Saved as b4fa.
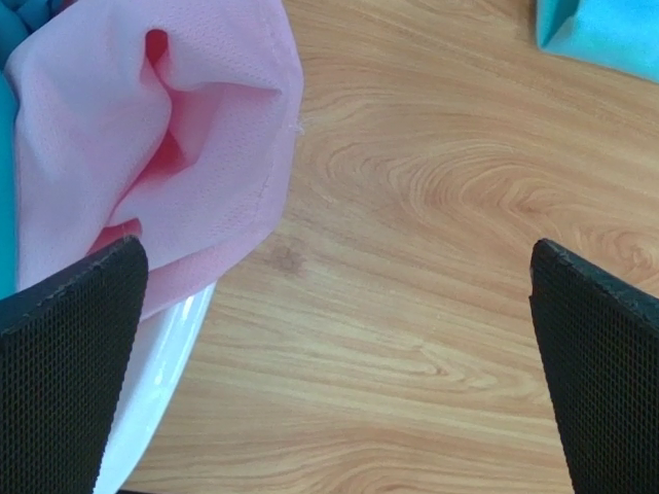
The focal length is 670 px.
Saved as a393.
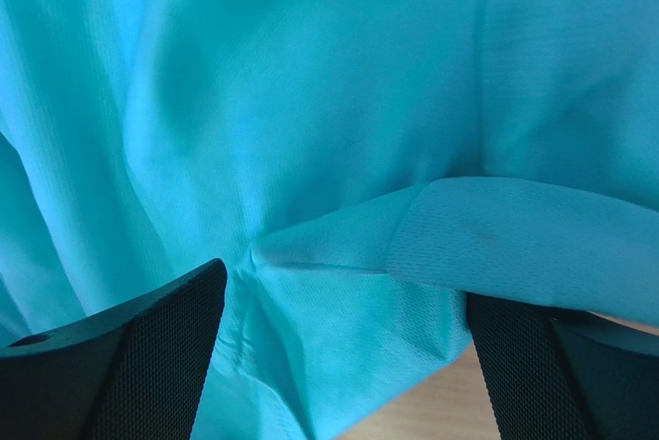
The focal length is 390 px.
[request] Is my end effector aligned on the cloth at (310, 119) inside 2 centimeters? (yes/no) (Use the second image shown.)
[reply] No
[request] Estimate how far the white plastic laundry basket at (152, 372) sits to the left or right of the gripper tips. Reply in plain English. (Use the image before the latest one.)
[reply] About 5.5 centimeters left, I think.
